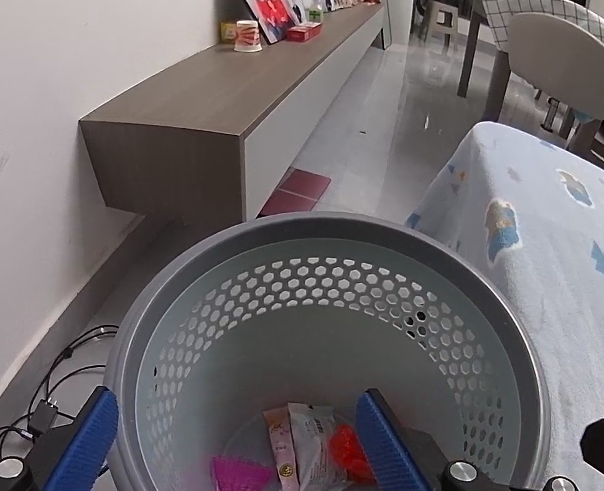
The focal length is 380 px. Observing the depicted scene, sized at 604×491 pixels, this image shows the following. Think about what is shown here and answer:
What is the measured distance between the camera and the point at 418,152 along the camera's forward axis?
1420 millimetres

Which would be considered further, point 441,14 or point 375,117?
point 441,14

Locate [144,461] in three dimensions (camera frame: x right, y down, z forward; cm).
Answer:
(-7.5, 10.7, 15.5)

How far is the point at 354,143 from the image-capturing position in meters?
1.388

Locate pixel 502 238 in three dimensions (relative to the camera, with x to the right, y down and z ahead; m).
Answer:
(0.194, -0.012, 0.331)

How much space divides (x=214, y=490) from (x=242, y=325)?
0.185 metres

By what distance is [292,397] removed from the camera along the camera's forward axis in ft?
1.287

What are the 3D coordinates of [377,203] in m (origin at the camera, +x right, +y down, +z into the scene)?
(0.226, -0.127, 1.116)

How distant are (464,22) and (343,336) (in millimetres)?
4169

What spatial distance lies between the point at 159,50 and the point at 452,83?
2.196 m

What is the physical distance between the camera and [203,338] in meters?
0.277

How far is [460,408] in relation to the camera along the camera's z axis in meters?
0.265

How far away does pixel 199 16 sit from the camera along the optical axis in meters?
0.855

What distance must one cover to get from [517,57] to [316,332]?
1037mm

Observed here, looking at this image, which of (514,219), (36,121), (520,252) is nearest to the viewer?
(520,252)

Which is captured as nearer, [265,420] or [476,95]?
[265,420]

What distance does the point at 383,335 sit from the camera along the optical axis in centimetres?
33.1

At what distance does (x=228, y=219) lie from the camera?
2.111 ft

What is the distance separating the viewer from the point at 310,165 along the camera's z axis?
1224mm

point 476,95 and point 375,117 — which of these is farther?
point 476,95

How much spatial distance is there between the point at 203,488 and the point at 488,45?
4.490 m

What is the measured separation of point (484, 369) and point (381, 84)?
6.848 feet

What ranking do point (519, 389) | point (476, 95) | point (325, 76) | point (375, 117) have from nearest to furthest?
1. point (519, 389)
2. point (325, 76)
3. point (375, 117)
4. point (476, 95)
